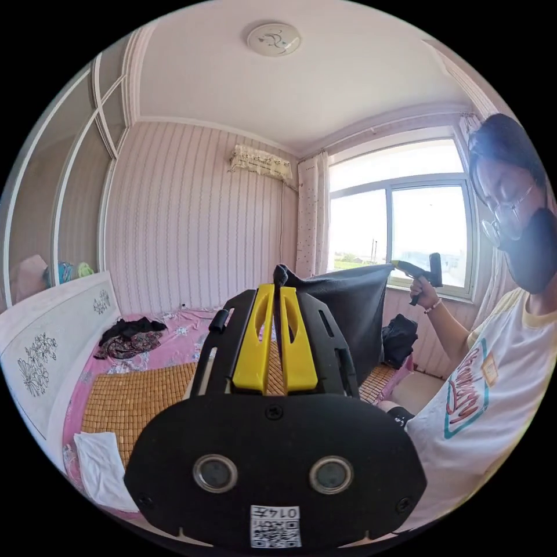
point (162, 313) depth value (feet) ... 6.4
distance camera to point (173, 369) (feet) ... 3.1
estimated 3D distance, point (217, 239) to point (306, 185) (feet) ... 6.7
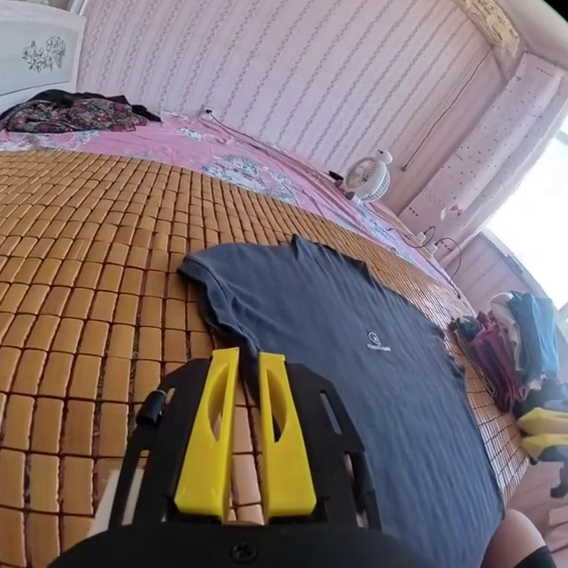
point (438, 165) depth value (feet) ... 7.8
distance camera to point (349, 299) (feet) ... 1.8
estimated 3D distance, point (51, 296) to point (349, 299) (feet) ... 1.7
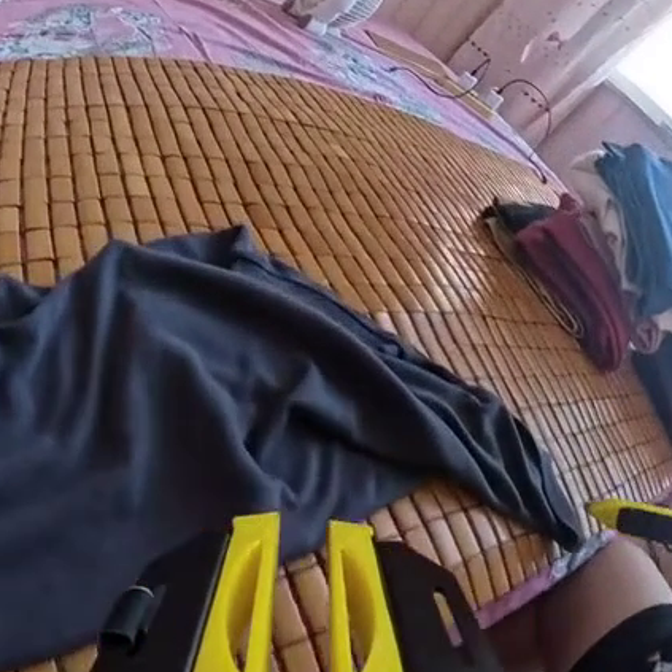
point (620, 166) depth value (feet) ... 2.4
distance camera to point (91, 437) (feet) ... 1.0
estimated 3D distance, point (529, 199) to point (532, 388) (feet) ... 2.5
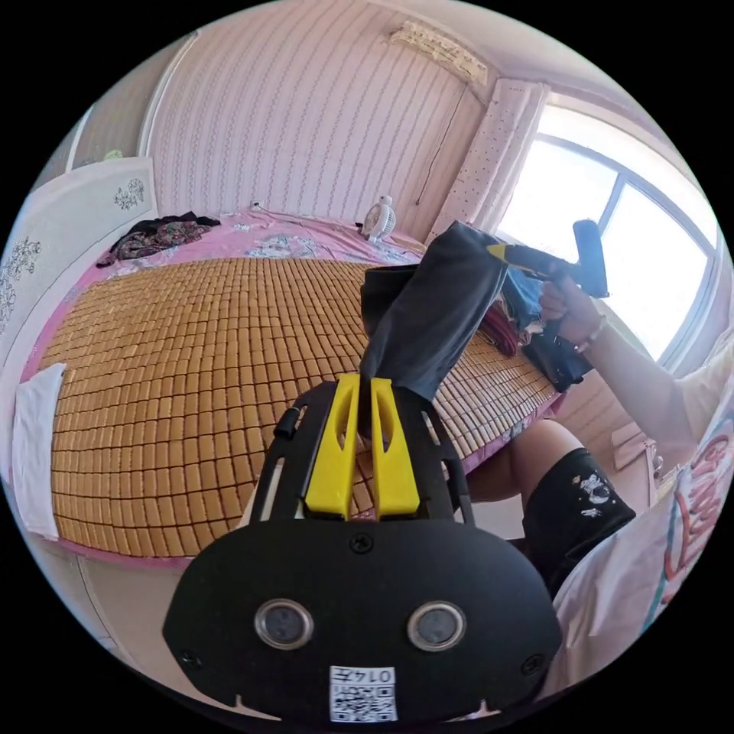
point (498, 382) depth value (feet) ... 2.2
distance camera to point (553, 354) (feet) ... 2.6
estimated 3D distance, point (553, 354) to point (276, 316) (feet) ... 3.8
